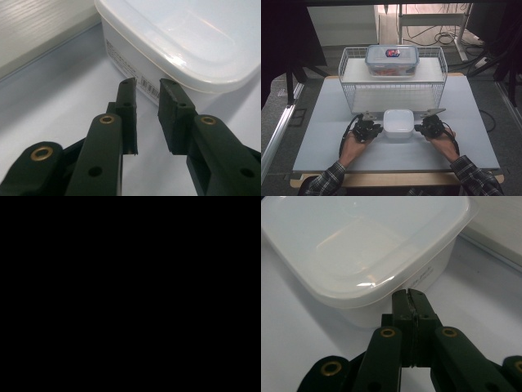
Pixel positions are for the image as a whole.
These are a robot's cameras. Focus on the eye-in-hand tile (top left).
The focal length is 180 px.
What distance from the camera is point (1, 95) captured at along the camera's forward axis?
14.4 cm

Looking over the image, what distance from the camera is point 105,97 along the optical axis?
148mm

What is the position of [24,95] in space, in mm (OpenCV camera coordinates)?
(-86, -2, 145)

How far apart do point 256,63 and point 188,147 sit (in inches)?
2.04

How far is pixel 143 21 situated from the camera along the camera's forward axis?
3.61 inches

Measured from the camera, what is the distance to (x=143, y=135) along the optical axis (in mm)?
136

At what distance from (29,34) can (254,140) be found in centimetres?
20.8

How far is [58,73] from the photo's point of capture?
156mm

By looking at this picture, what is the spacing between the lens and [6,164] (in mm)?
123

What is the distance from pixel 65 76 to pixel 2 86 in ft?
0.17

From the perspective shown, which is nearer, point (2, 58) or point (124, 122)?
point (124, 122)

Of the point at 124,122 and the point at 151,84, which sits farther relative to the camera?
the point at 151,84

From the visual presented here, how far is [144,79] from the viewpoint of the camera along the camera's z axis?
12.0 centimetres

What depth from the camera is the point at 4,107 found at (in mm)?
140

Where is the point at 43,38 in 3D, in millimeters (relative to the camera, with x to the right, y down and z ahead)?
(-75, -51, 153)

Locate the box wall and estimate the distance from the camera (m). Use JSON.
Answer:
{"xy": [143, 76], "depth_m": 0.120}

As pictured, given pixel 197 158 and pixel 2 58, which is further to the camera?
pixel 2 58

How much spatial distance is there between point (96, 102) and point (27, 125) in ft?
0.18
